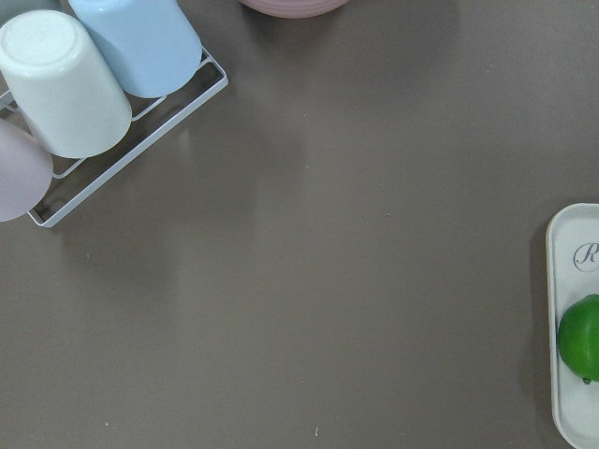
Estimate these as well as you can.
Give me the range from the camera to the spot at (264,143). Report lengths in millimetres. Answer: Approximately 424 millimetres.
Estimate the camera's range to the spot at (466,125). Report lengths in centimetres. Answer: Approximately 42.5 centimetres.
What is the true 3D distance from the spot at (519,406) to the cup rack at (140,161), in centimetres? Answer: Approximately 41.8 centimetres.
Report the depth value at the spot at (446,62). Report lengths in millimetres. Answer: Approximately 435 millimetres.
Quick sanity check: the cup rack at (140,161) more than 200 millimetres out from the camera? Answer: Yep.
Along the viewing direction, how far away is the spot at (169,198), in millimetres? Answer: Approximately 416 millimetres.
